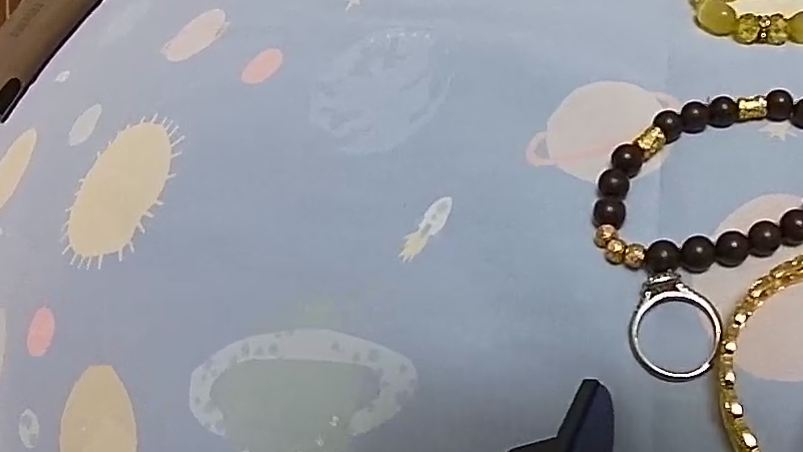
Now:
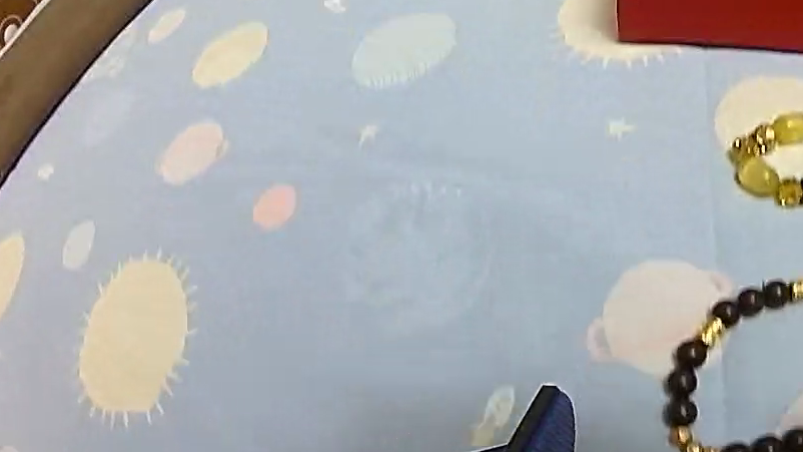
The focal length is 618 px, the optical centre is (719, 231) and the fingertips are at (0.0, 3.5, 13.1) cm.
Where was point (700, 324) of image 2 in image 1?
[639, 133]
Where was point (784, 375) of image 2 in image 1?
[726, 188]
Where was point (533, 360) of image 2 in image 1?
[474, 169]
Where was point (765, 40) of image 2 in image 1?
out of view
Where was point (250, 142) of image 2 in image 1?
[248, 21]
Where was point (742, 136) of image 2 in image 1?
out of view
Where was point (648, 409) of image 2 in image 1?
[578, 213]
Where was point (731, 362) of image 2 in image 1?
[669, 173]
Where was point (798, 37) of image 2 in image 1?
out of view
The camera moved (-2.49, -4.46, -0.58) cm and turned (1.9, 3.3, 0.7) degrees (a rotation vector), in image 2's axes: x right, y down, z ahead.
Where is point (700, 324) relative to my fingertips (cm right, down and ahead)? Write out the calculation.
Match in image 1: (639, 133)
Lens distortion: small
Corrected for the turn = (639, 133) rotated by (-1.9, -3.3, -0.7) degrees = (602, 154)
Parallax in y = 154 - 324 = -170 px
Pixels from centre = 154 - 231 = -77 px
Depth = (focal length · move down - pixels from centre · move ahead) / parallax = (618 · (-4.46) - (-77) · (-0.58)) / (-170) = (-2756.28 - 44.66) / (-170) = -2800.94 / (-170) = 16.5 cm
Right of the camera = (x - centre x) · depth / focal length = (700 - 719) · 16.5 / 618 = -0.5 cm
Down from the camera = (y - centre y) · depth / focal length = (324 - 231) · 16.5 / 618 = 2.5 cm
Offset = (right, down, depth) - fingertips = (-0.5, 2.5, 16.5) - (0.0, 3.5, 13.1) = (-0.5, -1.0, 3.4) cm
Is that point where the fingertips would close? no
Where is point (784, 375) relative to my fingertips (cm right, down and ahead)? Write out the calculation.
Match in image 1: (726, 188)
Lens distortion: small
Corrected for the turn = (726, 188) rotated by (-1.9, -3.3, -0.7) degrees = (690, 209)
Parallax in y = 209 - 375 = -166 px
Pixels from centre = 209 - 231 = -22 px
Depth = (focal length · move down - pixels from centre · move ahead) / parallax = (618 · (-4.46) - (-22) · (-0.58)) / (-166) = (-2756.28 - 12.76) / (-166) = -2769.04 / (-166) = 16.7 cm
Right of the camera = (x - centre x) · depth / focal length = (784 - 719) · 16.7 / 618 = 1.8 cm
Down from the camera = (y - centre y) · depth / focal length = (375 - 231) · 16.7 / 618 = 3.9 cm
Offset = (right, down, depth) - fingertips = (1.8, 3.9, 16.7) - (0.0, 3.5, 13.1) = (1.8, 0.4, 3.6) cm
Is that point where the fingertips would close? no
